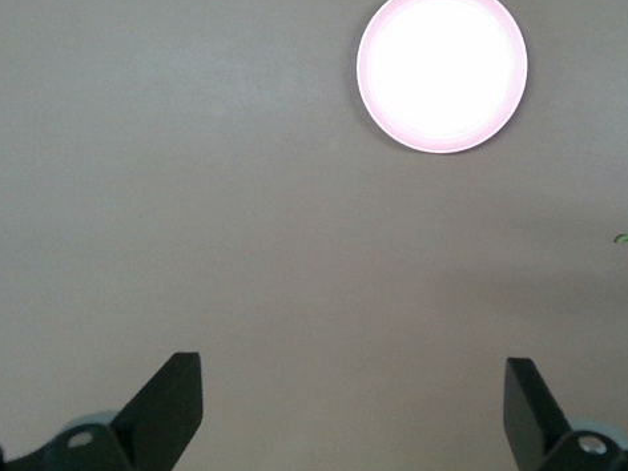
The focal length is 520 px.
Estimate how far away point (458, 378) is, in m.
0.666
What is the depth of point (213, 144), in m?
0.645
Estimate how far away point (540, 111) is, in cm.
62.7
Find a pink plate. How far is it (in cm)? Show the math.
Location: (442, 52)
Opposite edges: (381, 127), (502, 6)
Size in pixels = √((502 − 381)² + (127 − 6)²) = 171 px
True size ≈ 19.8 cm
Depth = focal length × true size ÷ size in pixels = 520 × 19.8 ÷ 171 = 60.2 cm
